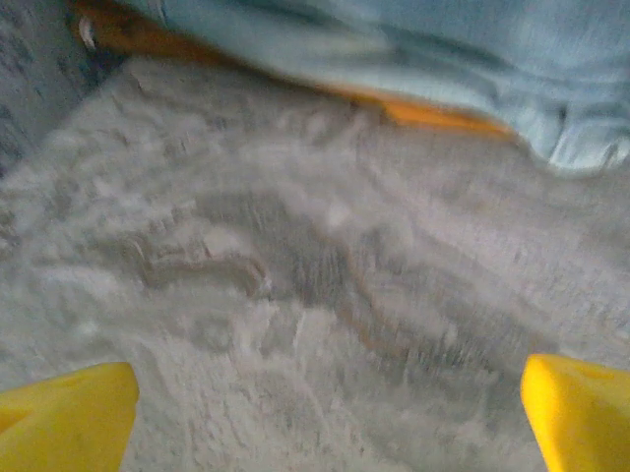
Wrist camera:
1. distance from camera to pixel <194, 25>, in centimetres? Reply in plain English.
In this image, the depth of pixel <194, 25> is roughly 21.6 cm.
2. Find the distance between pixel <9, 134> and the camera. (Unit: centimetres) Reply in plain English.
The camera sees pixel <9, 134> at a depth of 26.0 cm.
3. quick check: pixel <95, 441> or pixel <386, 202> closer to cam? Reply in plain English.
Looking at pixel <95, 441> and pixel <386, 202>, the camera sits closer to pixel <95, 441>.
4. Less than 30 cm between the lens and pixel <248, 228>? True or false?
true
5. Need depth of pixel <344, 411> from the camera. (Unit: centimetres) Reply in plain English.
The depth at pixel <344, 411> is 12.9 cm.
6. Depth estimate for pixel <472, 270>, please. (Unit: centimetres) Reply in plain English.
The range from the camera to pixel <472, 270> is 16.1 cm.
